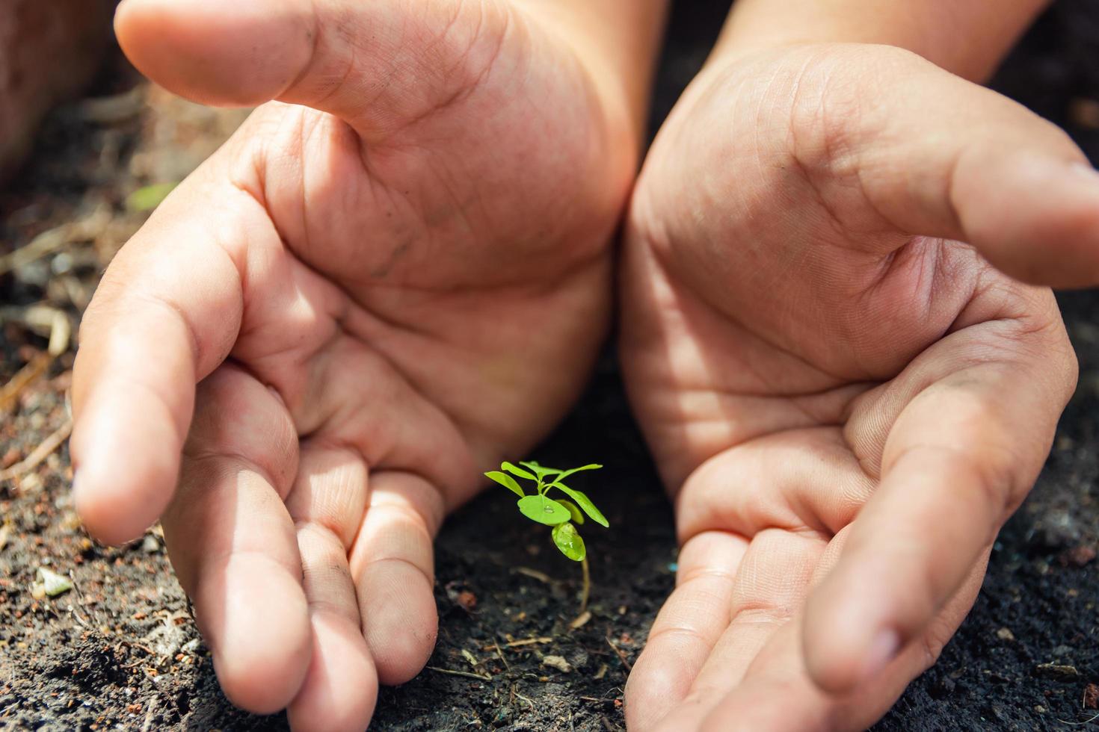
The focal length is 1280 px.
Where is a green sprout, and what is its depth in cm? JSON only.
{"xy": [554, 509], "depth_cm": 23.3}
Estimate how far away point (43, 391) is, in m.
0.31
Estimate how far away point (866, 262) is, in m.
0.23
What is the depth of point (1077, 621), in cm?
25.9
